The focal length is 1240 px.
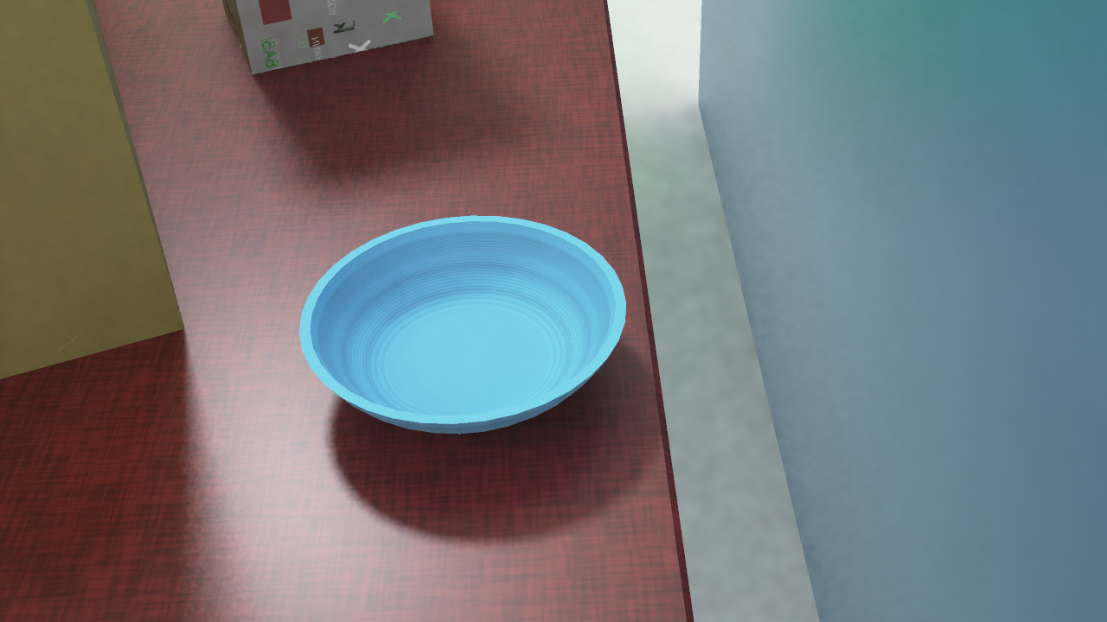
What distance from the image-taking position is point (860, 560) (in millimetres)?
951

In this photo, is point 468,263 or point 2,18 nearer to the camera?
point 2,18

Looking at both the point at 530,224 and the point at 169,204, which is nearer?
the point at 530,224

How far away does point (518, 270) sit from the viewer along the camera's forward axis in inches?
15.09

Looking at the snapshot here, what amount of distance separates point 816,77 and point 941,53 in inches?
12.95

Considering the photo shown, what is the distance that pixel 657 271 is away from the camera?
5.034ft

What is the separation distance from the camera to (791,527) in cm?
121.0

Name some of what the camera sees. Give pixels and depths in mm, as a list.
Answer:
- bowl (463, 323): 376 mm

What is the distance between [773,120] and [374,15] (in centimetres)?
77.3

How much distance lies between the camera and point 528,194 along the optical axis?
436 millimetres

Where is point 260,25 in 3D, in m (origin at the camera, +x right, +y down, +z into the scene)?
(-0.118, -0.115, 0.500)

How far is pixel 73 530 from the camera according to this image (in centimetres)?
32.4

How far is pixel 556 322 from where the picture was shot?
0.372m

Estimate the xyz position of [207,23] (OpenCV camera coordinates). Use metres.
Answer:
(-0.154, -0.128, 0.551)

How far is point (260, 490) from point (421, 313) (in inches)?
3.04

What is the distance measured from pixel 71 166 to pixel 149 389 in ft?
0.225

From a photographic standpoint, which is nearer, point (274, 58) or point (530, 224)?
point (530, 224)

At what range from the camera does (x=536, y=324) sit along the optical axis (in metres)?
0.374
